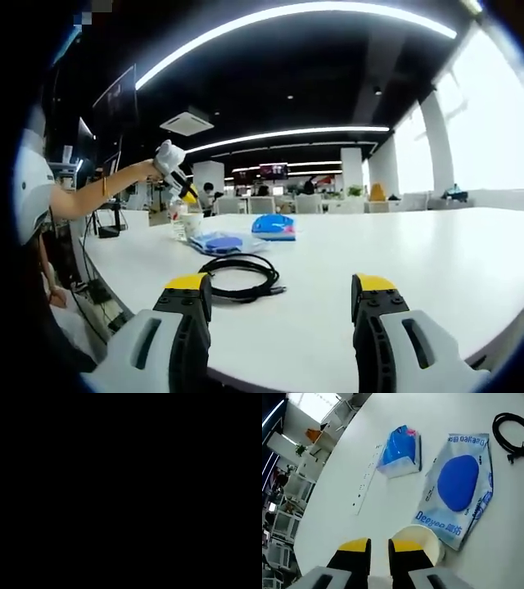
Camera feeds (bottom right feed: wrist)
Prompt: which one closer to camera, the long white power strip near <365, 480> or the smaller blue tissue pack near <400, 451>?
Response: the smaller blue tissue pack

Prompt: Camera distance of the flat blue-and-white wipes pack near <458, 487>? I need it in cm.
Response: 20.0 cm

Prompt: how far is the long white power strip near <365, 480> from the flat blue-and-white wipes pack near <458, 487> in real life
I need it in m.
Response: 0.301 m

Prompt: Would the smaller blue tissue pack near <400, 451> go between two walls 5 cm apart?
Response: no

